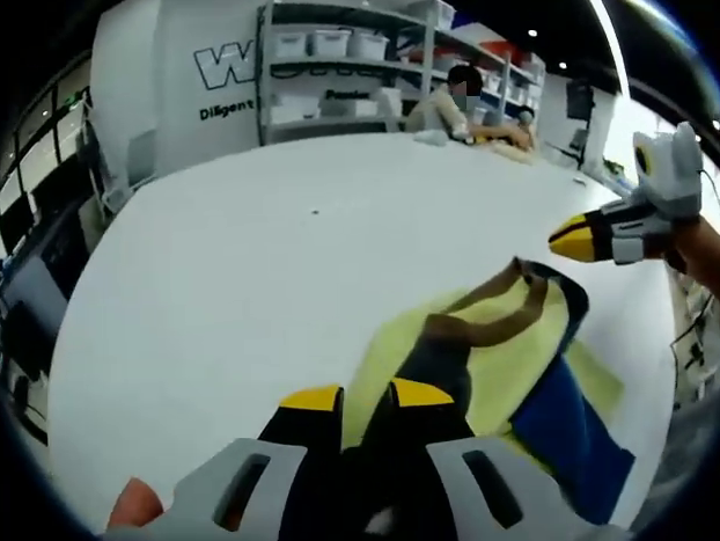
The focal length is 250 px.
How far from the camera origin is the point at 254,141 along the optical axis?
2008mm

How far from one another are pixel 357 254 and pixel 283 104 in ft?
6.547

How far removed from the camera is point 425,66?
1663 mm

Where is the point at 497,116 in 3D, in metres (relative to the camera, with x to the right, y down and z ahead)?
(1.897, -2.157, 2.545)

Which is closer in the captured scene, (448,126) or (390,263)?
(390,263)

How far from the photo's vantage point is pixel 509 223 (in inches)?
14.11

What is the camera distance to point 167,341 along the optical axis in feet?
0.569

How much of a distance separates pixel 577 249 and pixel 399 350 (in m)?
0.174

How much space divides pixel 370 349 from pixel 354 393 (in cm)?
3.6

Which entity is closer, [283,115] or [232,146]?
[283,115]

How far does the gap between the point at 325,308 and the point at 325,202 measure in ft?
0.714

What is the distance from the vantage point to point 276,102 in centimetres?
160.5

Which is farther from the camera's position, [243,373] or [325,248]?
[325,248]

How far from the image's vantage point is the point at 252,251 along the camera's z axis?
276 mm

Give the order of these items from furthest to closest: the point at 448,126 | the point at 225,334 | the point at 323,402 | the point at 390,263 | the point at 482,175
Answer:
the point at 448,126
the point at 482,175
the point at 390,263
the point at 225,334
the point at 323,402

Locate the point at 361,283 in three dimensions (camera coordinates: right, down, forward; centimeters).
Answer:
(0.2, 1.2, 24.2)

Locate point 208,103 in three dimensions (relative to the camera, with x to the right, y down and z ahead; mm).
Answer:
(-1393, -1511, 1537)

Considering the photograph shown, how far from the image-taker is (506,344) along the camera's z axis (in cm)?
14.8

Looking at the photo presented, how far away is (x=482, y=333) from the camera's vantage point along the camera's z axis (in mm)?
159

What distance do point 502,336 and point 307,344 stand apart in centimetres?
15.1

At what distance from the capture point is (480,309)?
0.174 metres

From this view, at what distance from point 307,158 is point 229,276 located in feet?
1.483

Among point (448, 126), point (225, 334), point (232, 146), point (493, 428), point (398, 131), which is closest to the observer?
point (493, 428)
